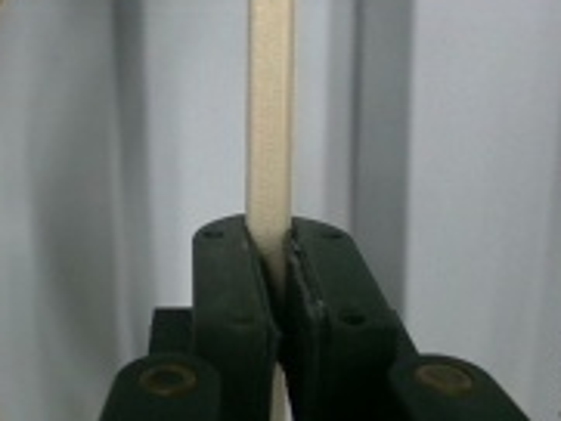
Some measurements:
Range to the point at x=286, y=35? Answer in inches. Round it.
3 inches
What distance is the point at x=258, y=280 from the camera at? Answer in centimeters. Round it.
8 centimeters
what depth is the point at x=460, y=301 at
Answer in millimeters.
159 millimeters
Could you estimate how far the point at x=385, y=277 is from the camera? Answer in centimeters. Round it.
16 centimeters
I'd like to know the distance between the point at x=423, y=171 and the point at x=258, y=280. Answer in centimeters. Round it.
9 centimeters
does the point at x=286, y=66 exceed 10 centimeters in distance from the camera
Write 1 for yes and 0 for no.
0
